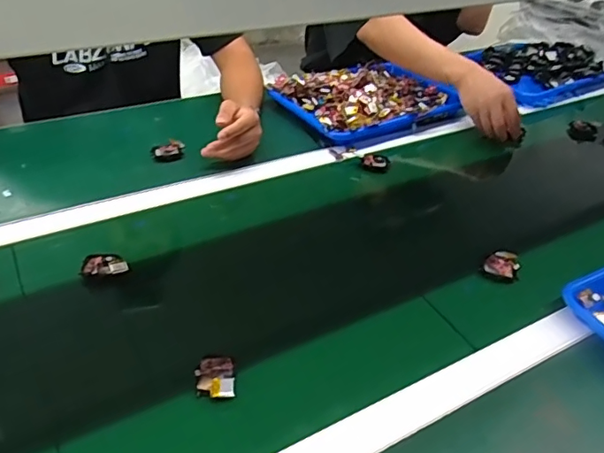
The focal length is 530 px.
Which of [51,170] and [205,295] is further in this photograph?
[205,295]

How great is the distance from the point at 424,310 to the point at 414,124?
439 mm

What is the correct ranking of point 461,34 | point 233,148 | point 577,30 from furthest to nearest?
point 461,34, point 577,30, point 233,148

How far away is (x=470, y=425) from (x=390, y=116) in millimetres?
597

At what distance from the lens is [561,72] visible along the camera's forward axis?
114.6 centimetres

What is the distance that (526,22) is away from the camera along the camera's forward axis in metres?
1.334

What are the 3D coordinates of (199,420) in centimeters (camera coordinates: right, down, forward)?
(-9.3, 17.6, 47.5)

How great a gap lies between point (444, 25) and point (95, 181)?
1018 mm

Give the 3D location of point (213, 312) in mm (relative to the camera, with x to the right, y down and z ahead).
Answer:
(-249, 242, 1476)

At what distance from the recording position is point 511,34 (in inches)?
53.34

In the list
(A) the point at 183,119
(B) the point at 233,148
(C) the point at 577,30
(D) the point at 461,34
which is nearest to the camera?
(B) the point at 233,148

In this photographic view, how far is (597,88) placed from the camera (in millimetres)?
1180

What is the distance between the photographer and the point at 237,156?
0.824 metres

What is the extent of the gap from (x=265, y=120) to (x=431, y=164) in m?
0.338

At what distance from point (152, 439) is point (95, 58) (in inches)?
31.32

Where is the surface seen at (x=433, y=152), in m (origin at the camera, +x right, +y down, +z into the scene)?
(0.253, -0.142, 1.011)

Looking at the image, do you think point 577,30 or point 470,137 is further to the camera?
point 577,30

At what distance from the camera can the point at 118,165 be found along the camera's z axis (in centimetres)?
83.6

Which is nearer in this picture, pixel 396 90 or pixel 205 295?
pixel 396 90

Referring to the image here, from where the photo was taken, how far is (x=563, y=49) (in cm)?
123.3

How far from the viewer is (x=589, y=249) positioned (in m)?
0.754

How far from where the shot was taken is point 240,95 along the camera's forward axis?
91.0 centimetres

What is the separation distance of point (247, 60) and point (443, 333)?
0.655 meters
